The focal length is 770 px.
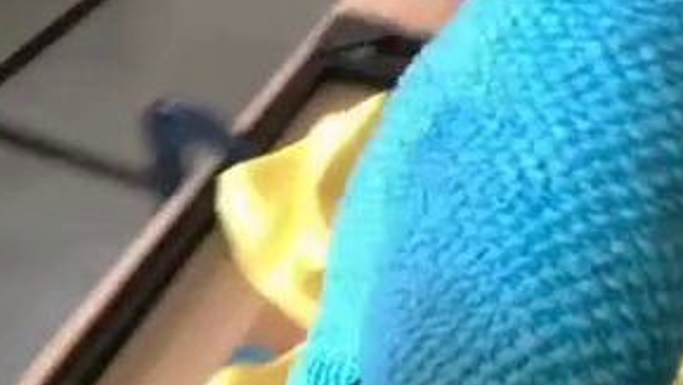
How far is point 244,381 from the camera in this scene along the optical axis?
0.394 m

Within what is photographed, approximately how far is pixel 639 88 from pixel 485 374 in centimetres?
2.9

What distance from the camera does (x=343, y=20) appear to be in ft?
2.372

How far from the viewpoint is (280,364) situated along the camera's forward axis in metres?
0.432

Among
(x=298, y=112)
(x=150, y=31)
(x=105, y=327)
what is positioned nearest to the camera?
(x=105, y=327)

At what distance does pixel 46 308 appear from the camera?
158.1 cm

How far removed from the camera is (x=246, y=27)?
7.860 feet

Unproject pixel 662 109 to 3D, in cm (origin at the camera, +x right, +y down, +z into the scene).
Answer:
(2.9, -0.7, 6.9)

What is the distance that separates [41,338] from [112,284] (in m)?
1.147

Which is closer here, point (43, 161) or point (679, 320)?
point (679, 320)

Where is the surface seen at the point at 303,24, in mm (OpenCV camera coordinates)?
(-115, -507, 2408)

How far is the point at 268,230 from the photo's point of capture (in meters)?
0.523

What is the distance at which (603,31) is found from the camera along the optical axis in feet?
0.233

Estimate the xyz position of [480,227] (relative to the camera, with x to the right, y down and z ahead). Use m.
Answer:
(0.013, 0.003, 0.070)

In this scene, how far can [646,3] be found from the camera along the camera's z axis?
0.233 ft

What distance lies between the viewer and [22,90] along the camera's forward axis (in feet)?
7.048

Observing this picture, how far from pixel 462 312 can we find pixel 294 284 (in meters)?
0.427

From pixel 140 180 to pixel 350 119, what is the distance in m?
1.412

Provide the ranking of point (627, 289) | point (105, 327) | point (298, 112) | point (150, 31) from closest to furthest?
point (627, 289), point (105, 327), point (298, 112), point (150, 31)

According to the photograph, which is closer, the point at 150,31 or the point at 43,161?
the point at 43,161

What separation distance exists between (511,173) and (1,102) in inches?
88.49

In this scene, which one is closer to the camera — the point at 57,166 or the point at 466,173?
the point at 466,173
